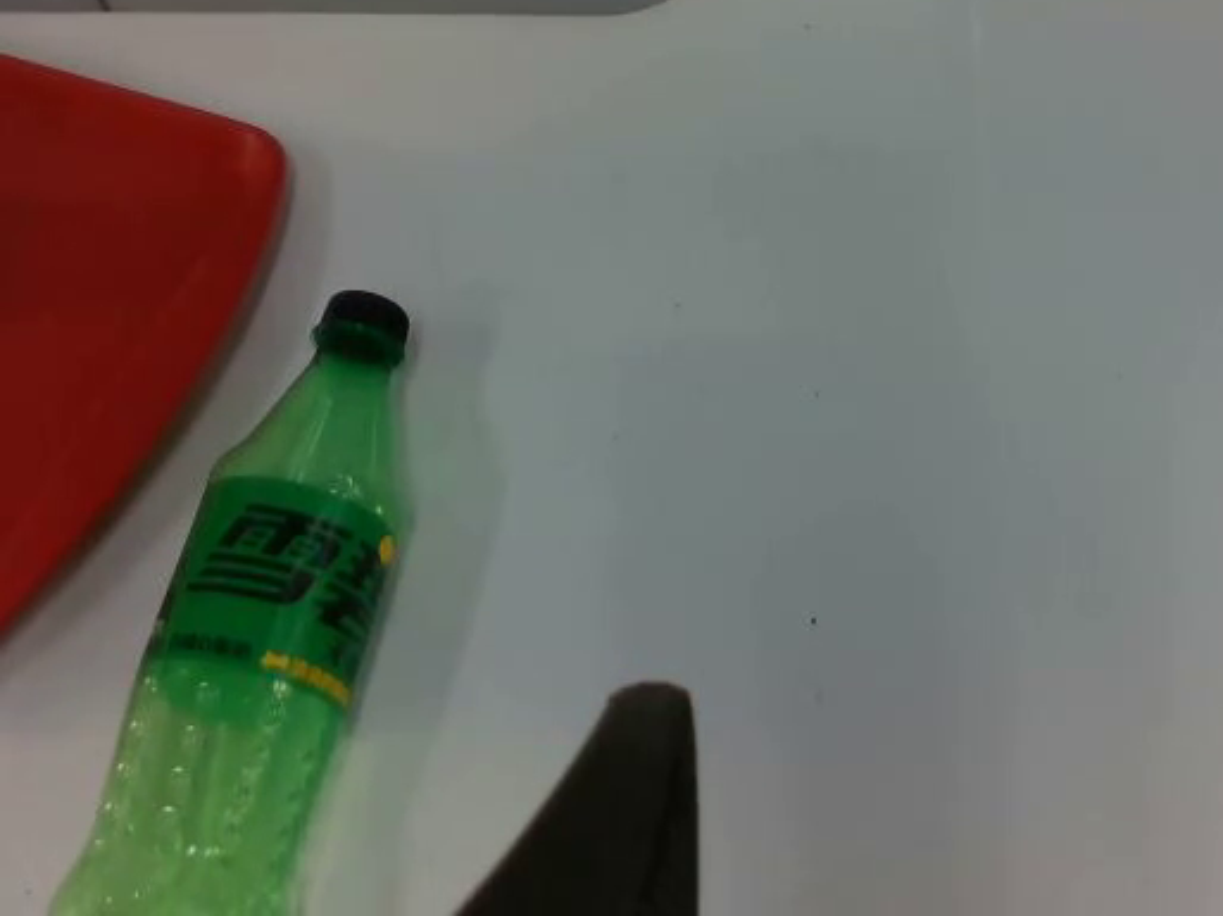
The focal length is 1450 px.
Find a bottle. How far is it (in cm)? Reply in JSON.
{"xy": [241, 703], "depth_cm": 41.3}
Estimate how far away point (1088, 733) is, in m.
0.464
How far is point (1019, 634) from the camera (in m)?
0.481
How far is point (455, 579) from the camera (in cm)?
49.5
